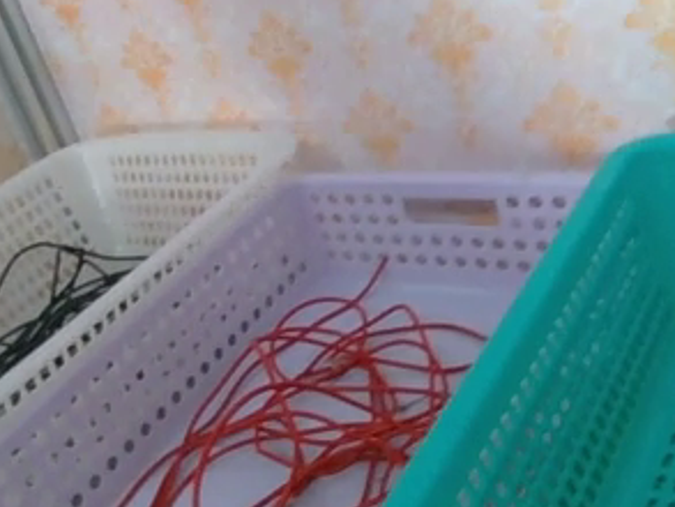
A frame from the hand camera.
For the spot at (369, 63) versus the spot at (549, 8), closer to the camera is the spot at (549, 8).
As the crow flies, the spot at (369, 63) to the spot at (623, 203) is 22.2 cm.
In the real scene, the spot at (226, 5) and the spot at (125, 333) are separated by 27.3 cm, point to point.
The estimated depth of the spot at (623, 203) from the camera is 46.3 cm.
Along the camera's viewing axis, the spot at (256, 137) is 66.9 cm out.
